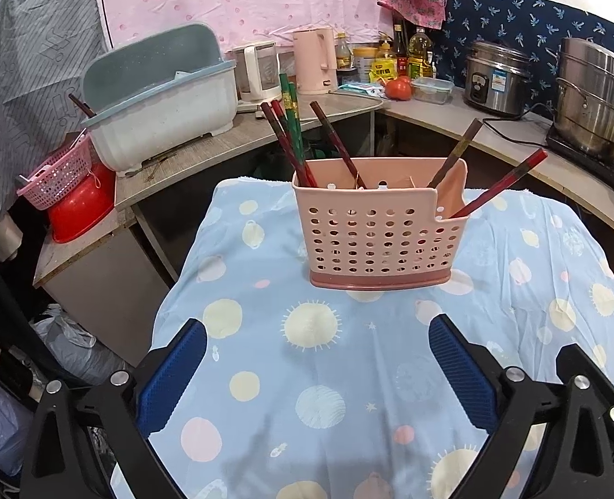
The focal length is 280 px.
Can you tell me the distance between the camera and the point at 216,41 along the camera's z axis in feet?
1.857

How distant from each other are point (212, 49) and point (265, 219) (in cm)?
56.8

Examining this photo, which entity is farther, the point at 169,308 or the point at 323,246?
the point at 169,308

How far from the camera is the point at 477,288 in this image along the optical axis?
12.06 inches

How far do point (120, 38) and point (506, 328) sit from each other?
1.087 metres

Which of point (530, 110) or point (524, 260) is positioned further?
point (530, 110)

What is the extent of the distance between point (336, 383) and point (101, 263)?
0.625 m

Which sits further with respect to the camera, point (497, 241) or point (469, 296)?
point (497, 241)

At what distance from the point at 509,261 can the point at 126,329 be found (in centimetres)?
95.6

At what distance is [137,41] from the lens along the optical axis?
0.448m

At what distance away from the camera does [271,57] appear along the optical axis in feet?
2.299

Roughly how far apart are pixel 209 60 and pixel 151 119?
10.94 inches

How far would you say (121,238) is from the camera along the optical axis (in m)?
0.559

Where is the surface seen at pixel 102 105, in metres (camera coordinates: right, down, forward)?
(-0.592, -0.401, 0.549)

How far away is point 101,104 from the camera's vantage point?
541 millimetres

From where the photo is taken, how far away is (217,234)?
0.432 metres

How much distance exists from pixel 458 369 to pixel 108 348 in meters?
0.987

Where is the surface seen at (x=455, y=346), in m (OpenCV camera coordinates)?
(0.050, 0.034, 0.081)

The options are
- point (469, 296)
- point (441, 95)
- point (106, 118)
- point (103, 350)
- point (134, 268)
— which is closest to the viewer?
point (469, 296)

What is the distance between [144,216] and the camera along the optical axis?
573mm

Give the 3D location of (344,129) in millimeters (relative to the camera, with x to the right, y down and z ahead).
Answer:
(128, -416, 893)

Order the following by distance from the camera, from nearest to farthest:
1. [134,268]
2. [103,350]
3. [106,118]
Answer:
[106,118], [134,268], [103,350]

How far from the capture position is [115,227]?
54.4cm
